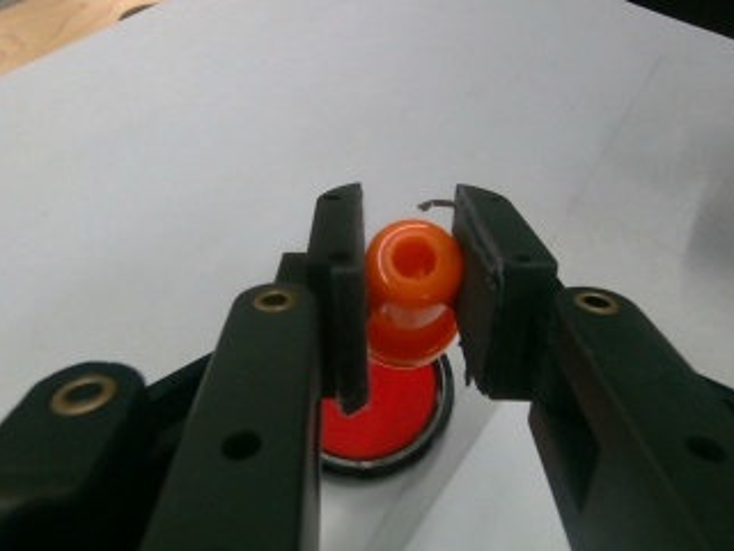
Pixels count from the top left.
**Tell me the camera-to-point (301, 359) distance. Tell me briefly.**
I'd say 0.06 m.

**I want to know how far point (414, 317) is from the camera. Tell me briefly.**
I'd estimate 0.10 m.

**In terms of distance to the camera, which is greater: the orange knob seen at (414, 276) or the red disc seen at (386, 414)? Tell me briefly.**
My answer is the red disc.

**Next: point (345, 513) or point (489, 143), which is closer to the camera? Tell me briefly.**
Point (345, 513) is in front.

